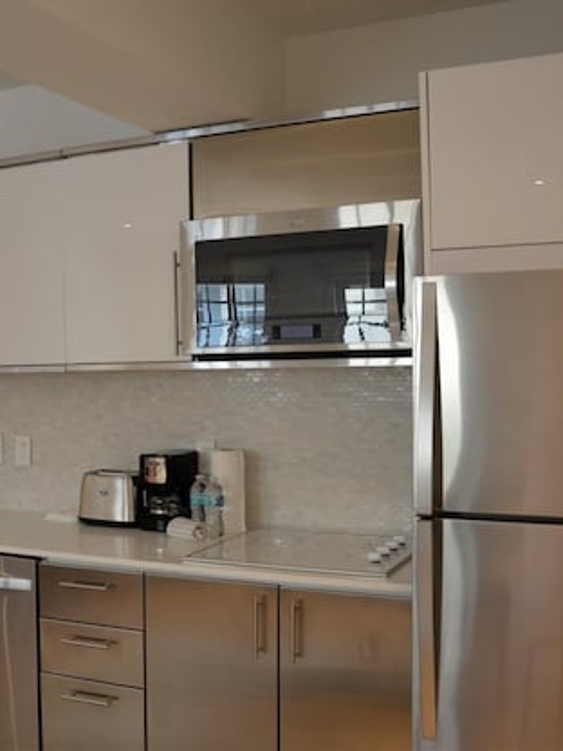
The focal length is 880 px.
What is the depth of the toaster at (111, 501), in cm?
327.3
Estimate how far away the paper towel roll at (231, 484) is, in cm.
310.7
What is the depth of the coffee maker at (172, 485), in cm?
314.6
